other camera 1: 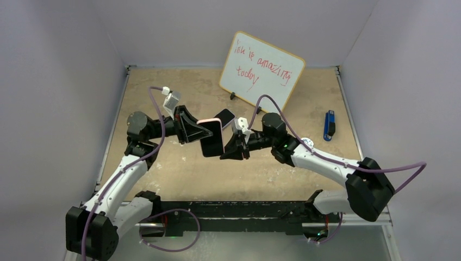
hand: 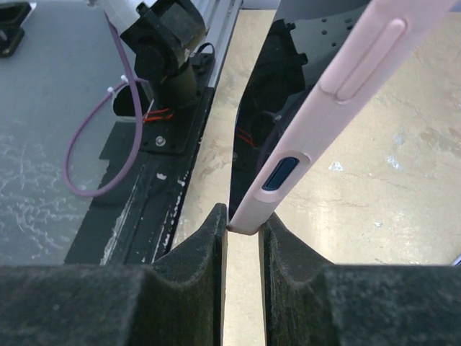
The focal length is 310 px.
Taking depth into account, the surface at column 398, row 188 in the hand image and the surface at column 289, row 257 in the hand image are 32.4 cm apart.
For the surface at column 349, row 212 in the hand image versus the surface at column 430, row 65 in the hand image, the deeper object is the surface at column 430, row 65 in the hand image.
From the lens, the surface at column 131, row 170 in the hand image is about 40.9 cm away.
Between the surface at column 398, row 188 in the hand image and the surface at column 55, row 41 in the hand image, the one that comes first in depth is the surface at column 398, row 188 in the hand image.
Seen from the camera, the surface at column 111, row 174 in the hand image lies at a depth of 41.0 cm.
